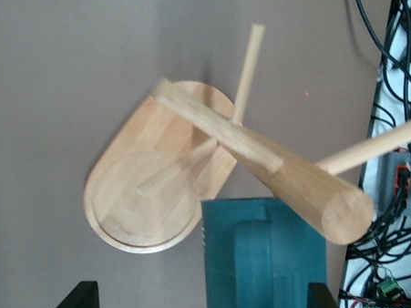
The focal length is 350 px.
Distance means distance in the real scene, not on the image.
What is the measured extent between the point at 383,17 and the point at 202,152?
281 mm

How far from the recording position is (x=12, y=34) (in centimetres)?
35.3

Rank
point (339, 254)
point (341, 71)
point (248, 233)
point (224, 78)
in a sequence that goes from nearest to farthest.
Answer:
point (248, 233) < point (224, 78) < point (341, 71) < point (339, 254)

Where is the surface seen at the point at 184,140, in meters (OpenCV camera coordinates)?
(-0.023, -0.015, 0.407)

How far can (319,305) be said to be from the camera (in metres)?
0.127

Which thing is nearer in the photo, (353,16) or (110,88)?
(110,88)

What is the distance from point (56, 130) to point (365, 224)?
1.099 ft

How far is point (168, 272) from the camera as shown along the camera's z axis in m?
0.454

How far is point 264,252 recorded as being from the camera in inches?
6.84

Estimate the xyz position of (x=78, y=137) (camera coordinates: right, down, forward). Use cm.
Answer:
(-13.6, -1.8, 39.0)

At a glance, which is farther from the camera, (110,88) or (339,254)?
(339,254)

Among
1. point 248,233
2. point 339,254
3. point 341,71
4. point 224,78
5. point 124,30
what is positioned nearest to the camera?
point 248,233

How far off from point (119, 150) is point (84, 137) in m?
0.039

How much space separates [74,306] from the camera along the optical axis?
4.99 inches

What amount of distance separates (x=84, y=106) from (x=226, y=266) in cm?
26.6

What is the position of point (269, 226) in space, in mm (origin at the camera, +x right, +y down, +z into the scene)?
(33, 37, 179)

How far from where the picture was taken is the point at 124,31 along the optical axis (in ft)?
1.226

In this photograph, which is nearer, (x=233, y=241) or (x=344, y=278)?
(x=233, y=241)

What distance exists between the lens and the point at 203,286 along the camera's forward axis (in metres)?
0.471

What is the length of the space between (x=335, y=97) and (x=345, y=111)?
0.080ft

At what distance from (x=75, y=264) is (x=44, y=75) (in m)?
0.219

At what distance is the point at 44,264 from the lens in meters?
0.417

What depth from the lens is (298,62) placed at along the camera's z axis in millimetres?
422
